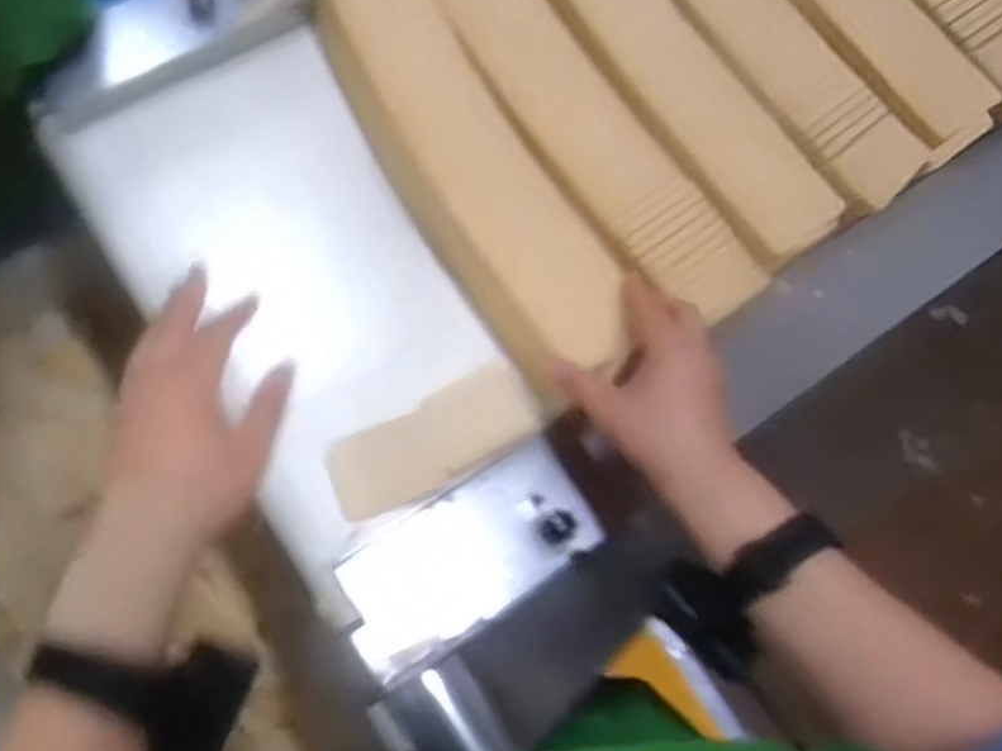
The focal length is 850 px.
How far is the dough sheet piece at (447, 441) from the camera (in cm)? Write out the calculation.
Endpoints: (336, 495), (531, 392)
Physical size ≈ 15.0 cm
Apparent size = √((531 - 336)² + (495 - 392)²) = 221 px
Depth = focal length · physical size / apparent size = 850 · 15.0 / 221 = 57.7 cm
